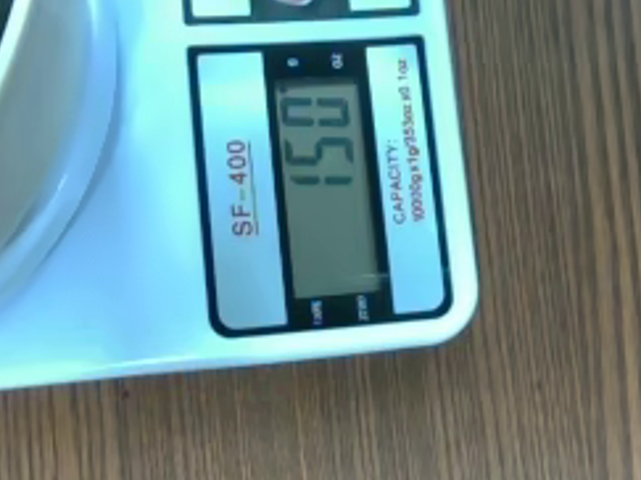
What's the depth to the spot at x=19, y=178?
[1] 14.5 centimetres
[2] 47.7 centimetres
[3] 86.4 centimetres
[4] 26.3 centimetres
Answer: 1
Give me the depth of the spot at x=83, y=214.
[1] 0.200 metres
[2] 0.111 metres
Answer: 1
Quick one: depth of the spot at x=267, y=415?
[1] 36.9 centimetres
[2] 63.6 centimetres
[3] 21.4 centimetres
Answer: 3
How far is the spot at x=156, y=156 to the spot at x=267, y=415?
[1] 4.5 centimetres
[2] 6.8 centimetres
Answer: 2
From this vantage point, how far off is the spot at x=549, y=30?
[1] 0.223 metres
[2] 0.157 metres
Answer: 1
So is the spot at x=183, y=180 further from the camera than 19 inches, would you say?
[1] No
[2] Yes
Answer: 1
